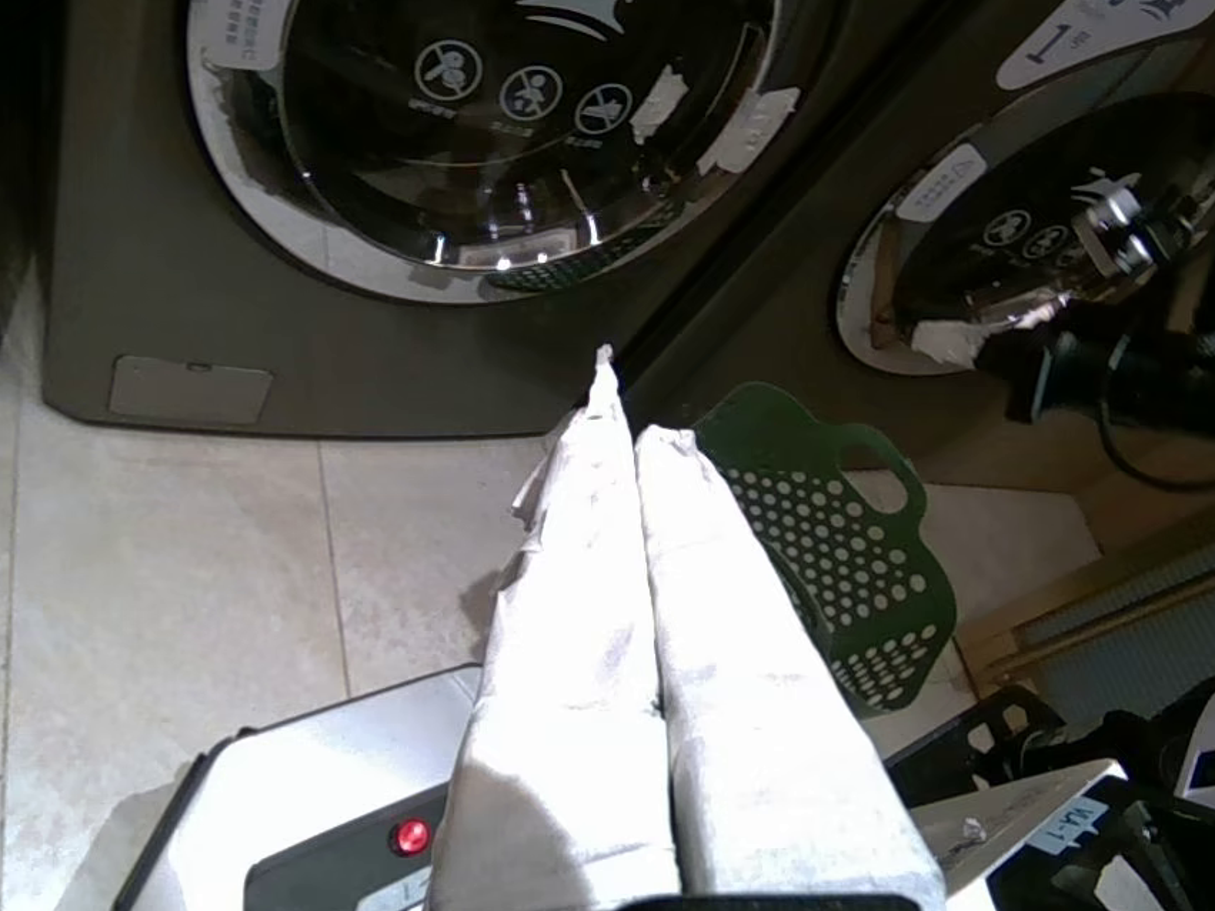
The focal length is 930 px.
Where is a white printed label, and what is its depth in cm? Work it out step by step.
Pixel: (243, 9)
Edge pixels: (199, 10), (286, 21)
Size in the image = √((286 − 199)² + (21 − 10)²) = 88 px
True size ≈ 6.0 cm
Depth = focal length × true size / size in the image = 930 × 6.0 / 88 = 63.4 cm
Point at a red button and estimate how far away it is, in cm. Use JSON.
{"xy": [409, 834], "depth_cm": 74.5}
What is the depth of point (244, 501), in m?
1.099
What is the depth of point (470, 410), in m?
1.215
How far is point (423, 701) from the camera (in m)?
0.802
